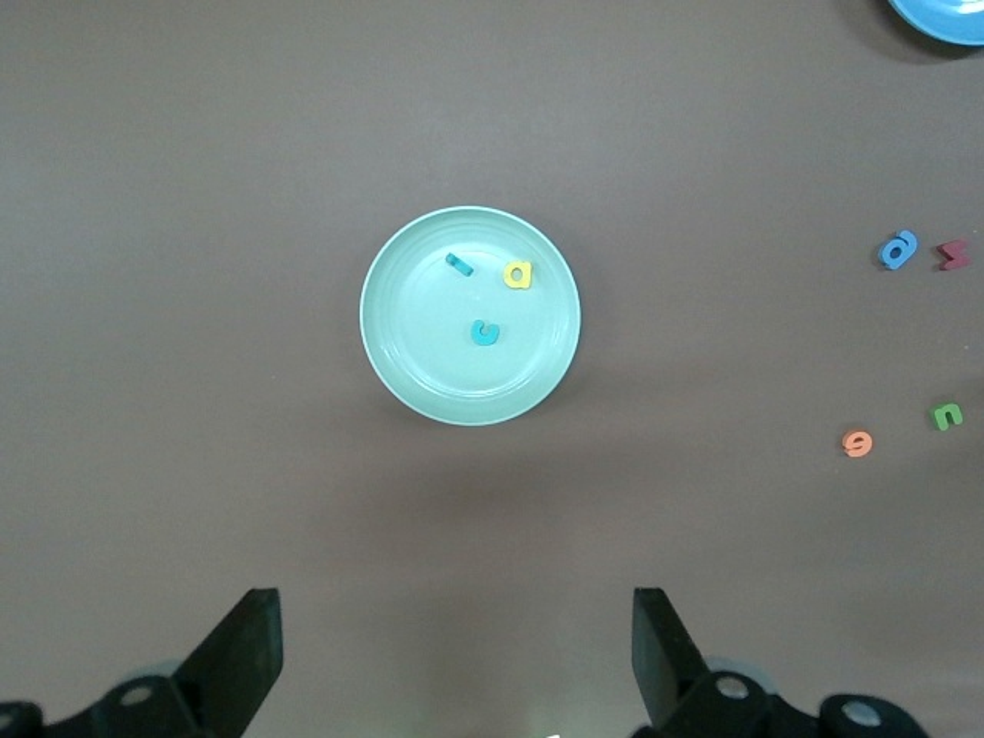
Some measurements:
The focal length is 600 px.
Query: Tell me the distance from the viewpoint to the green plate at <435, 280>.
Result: 21.4 inches.
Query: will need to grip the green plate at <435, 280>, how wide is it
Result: 7.8 inches.
